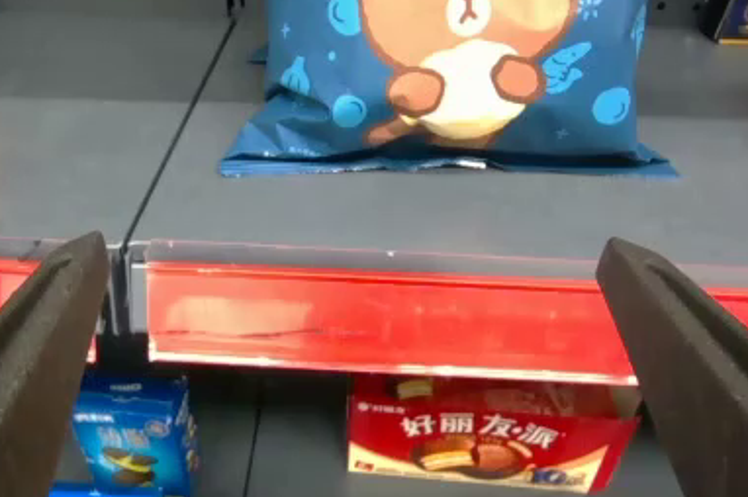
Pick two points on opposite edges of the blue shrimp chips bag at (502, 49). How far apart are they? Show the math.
Actual span ≈ 17.0 cm
Edges: (269, 49), (639, 49)
Span in pixels = 639 - 269 = 370 px
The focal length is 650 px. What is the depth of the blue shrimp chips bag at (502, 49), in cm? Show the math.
Depth = focal length · actual span / span in pixels = 650 · 17.0 / 370 = 29.9 cm
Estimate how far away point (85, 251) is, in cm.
11.2
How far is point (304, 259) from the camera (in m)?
0.265
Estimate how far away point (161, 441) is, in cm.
57.9
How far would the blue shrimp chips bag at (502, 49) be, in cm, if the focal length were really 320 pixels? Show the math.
Depth = focal length · actual span / span in pixels = 320 · 17.0 / 370 = 14.7 cm
